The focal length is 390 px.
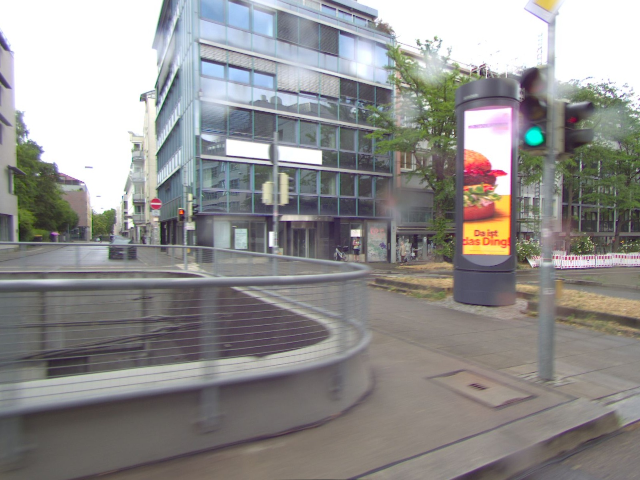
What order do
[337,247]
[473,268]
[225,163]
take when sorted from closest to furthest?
[473,268], [225,163], [337,247]

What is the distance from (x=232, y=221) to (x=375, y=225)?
1056 centimetres

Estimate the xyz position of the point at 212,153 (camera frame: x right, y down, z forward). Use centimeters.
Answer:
(-608, -471, 2245)

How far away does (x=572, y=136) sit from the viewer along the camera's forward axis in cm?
419

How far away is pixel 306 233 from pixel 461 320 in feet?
63.2

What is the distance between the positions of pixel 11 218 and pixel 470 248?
134 ft

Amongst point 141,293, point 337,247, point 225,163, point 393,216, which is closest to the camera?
point 141,293

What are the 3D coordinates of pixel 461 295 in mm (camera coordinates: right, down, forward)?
(3372, 1284, 9344)

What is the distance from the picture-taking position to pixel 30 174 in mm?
53165

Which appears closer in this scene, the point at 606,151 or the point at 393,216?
the point at 393,216

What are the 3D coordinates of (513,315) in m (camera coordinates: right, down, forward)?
(3.87, 1.45, 7.81)

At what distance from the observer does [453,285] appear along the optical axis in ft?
31.1

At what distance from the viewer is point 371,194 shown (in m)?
28.6

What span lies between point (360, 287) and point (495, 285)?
664 centimetres

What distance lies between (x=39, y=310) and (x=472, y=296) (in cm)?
971

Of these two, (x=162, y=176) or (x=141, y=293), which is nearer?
(x=141, y=293)

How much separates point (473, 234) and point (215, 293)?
6000 millimetres

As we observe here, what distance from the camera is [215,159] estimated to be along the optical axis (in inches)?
939

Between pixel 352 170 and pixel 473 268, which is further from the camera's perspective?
pixel 352 170

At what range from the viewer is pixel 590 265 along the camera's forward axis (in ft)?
103

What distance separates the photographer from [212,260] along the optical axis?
31.1 ft

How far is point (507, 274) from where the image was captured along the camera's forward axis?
9047mm

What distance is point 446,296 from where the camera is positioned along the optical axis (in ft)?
32.5
